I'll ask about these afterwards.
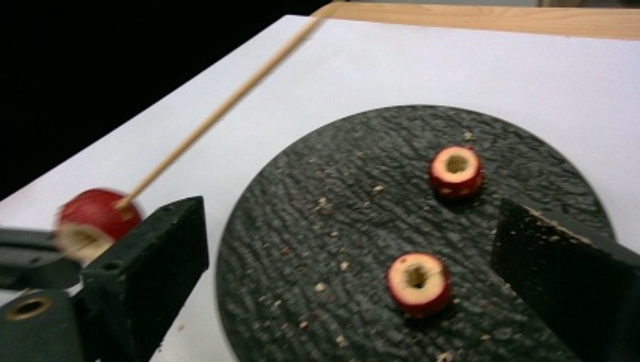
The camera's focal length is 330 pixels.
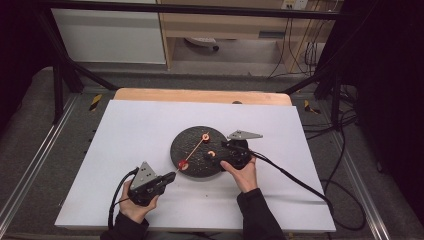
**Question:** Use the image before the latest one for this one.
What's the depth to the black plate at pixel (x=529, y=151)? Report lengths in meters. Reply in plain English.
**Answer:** Looks like 0.187 m.

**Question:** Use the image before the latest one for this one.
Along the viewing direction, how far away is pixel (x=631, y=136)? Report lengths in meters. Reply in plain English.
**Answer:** That's 0.198 m.

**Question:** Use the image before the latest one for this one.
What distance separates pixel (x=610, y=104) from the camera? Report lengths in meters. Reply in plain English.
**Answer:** 0.218 m or so.

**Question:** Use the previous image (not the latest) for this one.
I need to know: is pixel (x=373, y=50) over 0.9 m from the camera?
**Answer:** No.

